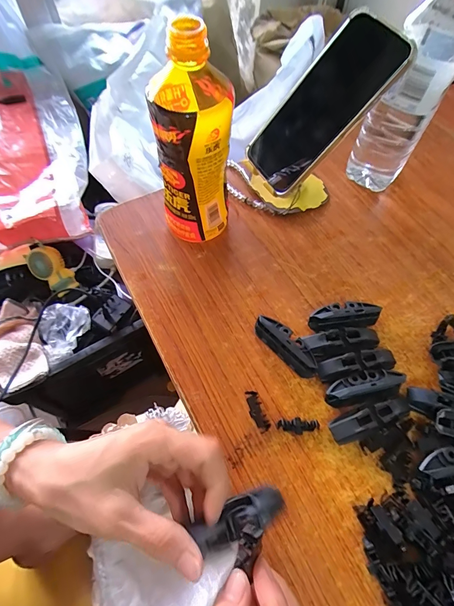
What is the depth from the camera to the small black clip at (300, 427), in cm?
28.5
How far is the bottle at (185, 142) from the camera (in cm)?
31.7
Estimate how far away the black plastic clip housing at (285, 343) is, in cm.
31.4
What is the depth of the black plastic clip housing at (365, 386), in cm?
29.6
